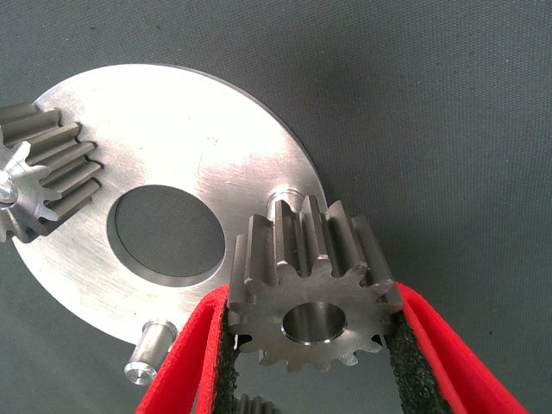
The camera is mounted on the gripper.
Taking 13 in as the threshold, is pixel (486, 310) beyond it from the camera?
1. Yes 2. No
2
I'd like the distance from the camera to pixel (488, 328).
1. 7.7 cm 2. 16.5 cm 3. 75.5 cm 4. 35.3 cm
2
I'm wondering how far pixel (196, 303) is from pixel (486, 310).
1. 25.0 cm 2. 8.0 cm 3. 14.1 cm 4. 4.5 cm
3
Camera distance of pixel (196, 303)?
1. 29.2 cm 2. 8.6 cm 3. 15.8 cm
3
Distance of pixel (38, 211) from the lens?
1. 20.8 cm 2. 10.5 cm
2
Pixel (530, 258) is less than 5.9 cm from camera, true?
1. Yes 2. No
2
